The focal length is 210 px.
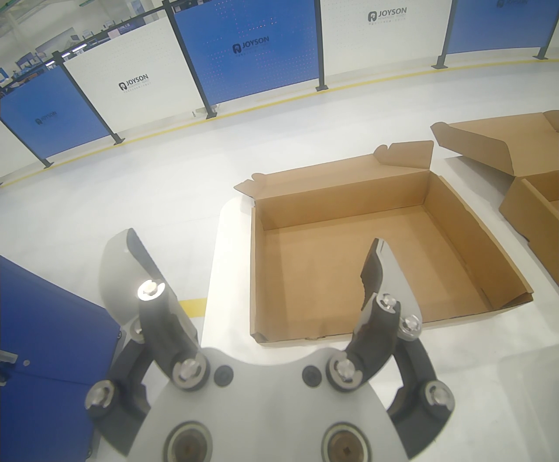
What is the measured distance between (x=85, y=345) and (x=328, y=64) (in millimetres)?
3336

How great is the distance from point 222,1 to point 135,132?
2131mm

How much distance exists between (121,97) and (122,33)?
2.487ft

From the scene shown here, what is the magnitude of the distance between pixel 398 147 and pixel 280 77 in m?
2.700

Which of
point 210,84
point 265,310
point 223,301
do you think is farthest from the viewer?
point 210,84

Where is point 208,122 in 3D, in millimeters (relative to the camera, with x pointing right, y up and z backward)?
(-820, 1447, -2773)

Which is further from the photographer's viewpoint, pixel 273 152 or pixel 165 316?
pixel 273 152

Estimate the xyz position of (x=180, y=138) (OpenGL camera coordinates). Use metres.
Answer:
(-1.149, 1.175, -2.647)

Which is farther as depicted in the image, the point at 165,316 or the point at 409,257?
the point at 409,257

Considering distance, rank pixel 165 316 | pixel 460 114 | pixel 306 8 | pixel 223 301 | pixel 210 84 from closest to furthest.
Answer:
pixel 165 316, pixel 223 301, pixel 460 114, pixel 306 8, pixel 210 84

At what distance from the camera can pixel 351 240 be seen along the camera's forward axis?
0.368 m

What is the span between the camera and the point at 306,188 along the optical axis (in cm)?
39.4

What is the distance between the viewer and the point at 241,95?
2.714m

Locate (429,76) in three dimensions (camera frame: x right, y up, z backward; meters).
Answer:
(1.935, 1.860, -2.360)

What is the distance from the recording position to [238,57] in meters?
2.349

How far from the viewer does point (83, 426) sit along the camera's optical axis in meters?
0.807

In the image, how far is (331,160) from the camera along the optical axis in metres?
1.715

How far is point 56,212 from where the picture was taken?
85.82 inches

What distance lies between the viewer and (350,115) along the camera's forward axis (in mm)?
2107

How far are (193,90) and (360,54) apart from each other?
211.6 cm

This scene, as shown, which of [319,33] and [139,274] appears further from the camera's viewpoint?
[319,33]

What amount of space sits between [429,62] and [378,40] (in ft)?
2.702

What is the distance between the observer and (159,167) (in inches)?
90.24
